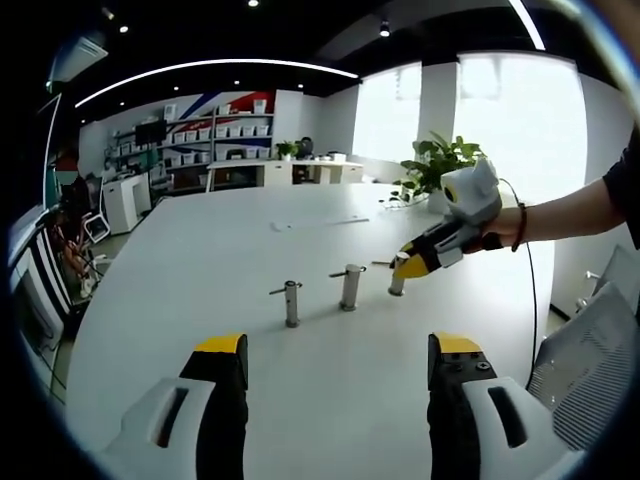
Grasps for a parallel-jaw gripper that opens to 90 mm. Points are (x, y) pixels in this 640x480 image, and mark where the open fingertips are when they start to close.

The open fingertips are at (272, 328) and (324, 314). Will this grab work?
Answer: No

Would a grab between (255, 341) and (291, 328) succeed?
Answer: No

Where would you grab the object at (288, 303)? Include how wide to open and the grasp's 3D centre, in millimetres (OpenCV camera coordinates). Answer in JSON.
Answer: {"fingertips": [[266, 309], [314, 298]], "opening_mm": 60, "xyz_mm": [-50, 72, 240]}

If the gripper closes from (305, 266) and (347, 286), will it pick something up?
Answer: No

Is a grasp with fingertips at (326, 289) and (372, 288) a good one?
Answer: Yes

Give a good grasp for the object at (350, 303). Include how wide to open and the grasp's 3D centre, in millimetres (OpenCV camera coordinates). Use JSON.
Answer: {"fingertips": [[325, 285], [369, 288]], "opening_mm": 60, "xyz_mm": [19, 58, 280]}

